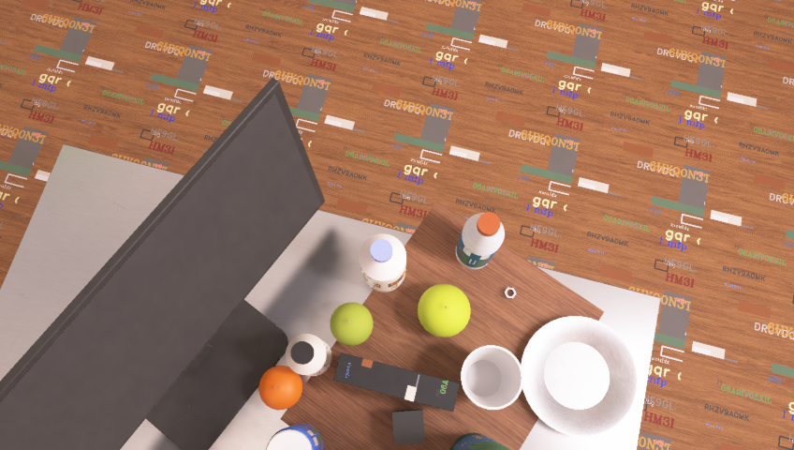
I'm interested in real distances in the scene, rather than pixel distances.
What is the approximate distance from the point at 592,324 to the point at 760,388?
0.923m

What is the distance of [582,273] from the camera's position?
163.3 cm

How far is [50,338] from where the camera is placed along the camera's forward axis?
0.502m

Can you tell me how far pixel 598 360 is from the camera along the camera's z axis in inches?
36.48

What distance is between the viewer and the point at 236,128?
549 millimetres

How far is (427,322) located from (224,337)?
0.310 meters

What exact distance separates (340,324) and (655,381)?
1029 mm

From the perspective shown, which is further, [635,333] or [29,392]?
[635,333]

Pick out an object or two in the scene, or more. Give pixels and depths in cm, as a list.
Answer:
- cup [492,377]: 92.1 cm
- plate [579,376]: 92.1 cm

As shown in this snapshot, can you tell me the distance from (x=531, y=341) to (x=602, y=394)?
0.425 ft

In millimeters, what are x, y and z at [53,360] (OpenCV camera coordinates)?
(-294, 116, 527)

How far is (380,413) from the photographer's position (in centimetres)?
91.1

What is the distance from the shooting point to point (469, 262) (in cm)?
92.5

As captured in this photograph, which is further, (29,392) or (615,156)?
(615,156)

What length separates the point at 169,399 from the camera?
90.8 cm

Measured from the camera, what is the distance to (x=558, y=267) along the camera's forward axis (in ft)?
5.371

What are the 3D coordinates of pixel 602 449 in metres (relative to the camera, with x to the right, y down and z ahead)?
(0.300, 0.327, 0.898)

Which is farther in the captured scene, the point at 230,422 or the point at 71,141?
the point at 71,141
